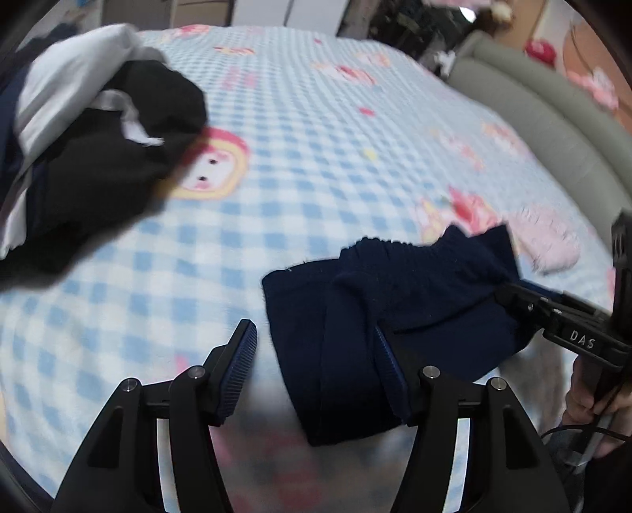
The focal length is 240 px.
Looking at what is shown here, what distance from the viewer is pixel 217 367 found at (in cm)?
7.8

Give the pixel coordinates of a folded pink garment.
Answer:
(548, 241)

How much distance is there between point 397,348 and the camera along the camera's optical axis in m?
0.089

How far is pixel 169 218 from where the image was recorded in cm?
14.2

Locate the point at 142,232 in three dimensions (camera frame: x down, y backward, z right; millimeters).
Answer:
(-17, -128, -108)

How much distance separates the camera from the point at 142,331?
10.0 centimetres

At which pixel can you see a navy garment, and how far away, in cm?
(394, 283), 14.3 cm

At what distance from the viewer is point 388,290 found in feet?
0.460

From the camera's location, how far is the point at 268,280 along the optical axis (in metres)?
0.140

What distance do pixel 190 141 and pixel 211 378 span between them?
186mm

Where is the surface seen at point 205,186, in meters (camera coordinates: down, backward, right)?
(-0.056, -0.169, -0.082)

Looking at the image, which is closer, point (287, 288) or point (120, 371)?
point (120, 371)

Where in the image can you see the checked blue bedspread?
(316,118)

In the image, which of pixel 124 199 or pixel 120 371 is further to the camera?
pixel 124 199

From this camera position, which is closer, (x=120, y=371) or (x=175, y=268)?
(x=120, y=371)

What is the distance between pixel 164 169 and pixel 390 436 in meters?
0.226

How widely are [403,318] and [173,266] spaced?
0.140m

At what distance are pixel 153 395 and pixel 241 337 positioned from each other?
4.7 centimetres

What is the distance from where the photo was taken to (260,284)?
0.141m

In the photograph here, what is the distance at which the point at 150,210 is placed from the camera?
0.138 meters
